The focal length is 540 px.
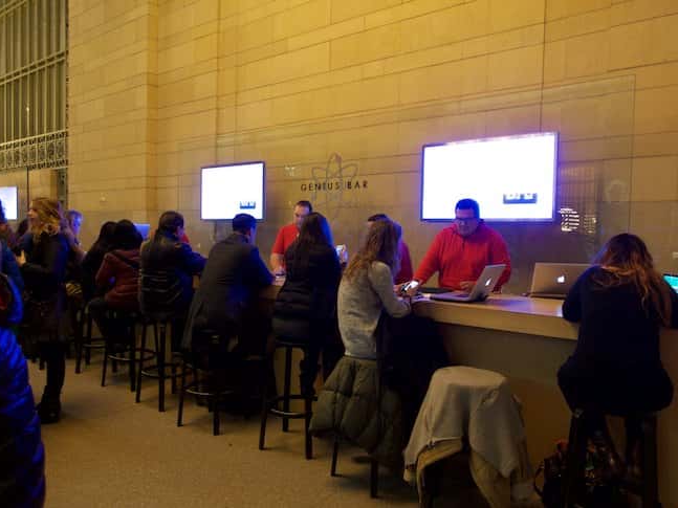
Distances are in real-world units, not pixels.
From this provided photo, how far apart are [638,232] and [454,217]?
1.34 metres

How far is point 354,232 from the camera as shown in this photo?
5.56m

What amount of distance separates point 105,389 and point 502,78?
4187 millimetres

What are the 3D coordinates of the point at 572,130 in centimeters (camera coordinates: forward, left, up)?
(417, -180, 95)

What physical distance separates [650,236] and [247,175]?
13.5ft

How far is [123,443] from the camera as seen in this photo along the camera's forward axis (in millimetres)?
3393

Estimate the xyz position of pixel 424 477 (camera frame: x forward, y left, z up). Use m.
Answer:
(2.41, -0.38, -0.99)

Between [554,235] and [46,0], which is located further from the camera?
[46,0]

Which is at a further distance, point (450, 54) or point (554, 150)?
point (450, 54)

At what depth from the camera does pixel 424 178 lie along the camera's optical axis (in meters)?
4.69

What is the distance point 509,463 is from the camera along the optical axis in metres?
2.30

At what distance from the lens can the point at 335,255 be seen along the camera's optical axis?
3.13m

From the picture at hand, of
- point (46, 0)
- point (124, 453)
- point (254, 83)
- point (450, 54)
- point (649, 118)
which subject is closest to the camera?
point (124, 453)

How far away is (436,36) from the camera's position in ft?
16.0

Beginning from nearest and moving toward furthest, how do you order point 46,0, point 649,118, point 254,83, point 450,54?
1. point 649,118
2. point 450,54
3. point 254,83
4. point 46,0

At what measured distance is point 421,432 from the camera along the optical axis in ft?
8.14

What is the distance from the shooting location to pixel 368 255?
2764mm

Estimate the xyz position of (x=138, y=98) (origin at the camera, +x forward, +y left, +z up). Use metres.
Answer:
(7.77, 2.87, 2.22)

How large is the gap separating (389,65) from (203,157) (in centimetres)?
297

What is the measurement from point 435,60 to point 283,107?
1.98 meters

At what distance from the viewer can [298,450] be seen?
10.9 ft

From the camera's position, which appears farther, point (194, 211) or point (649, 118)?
point (194, 211)

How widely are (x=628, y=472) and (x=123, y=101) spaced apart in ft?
26.0
